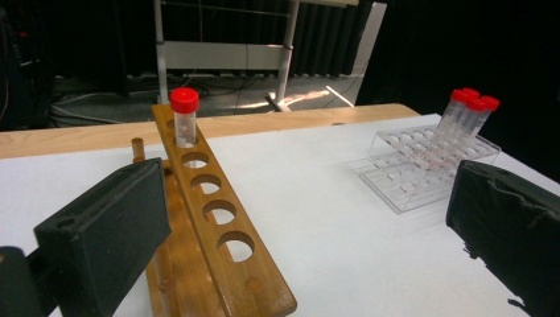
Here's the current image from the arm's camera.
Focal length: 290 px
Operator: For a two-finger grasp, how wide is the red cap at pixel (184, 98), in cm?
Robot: 2.0 cm
